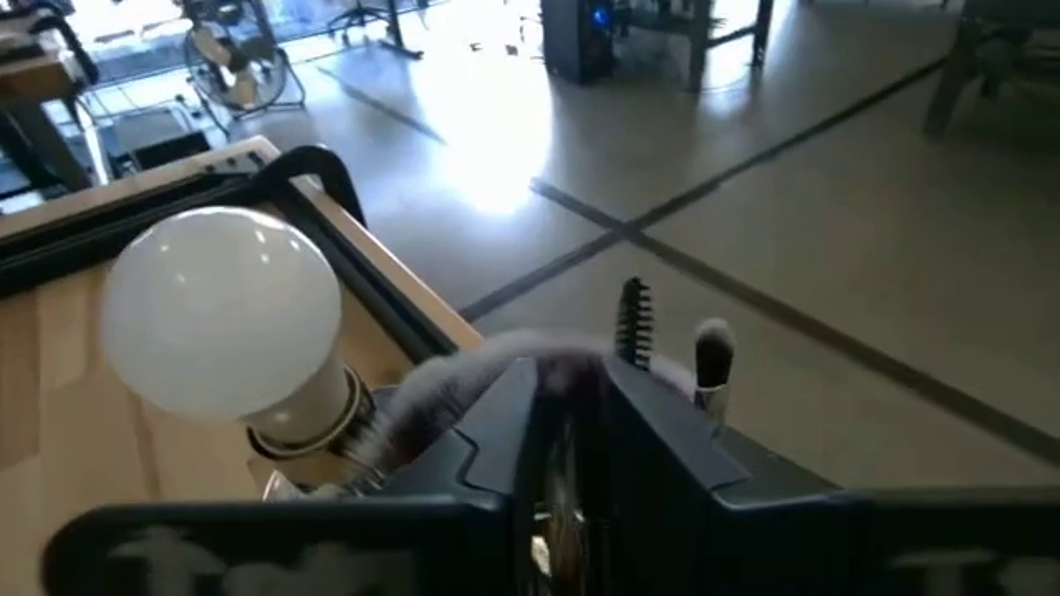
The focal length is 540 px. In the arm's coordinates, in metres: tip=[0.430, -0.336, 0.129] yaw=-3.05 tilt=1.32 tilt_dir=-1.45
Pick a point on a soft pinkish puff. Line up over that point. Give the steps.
Soft pinkish puff: at (456, 384)
Where the gripper would land: (579, 385)
Offset right in the picture ≈ -0.026 m
Offset up in the picture ≈ 0.004 m
Picture right, in the arm's axes = (cos(yaw), sin(yaw)) = (cos(-3.05), sin(-3.05)) = (-0.996, -0.091)
Picture up, in the arm's axes = (-sin(yaw), cos(yaw)) = (0.091, -0.996)
Move = offset right × picture right + offset up × picture up = -0.026 × (-0.996, -0.091) + 0.004 × (0.091, -0.996) = (0.026, -0.002) m
New position = tip + move = (0.430, -0.336) + (0.026, -0.002) = (0.456, -0.338) m
Length of the move = √(0.026² + (-0.002)²) = 0.026 m
Lined up already (within 0.02 m)? 0.026 ≥ 0.02, so no
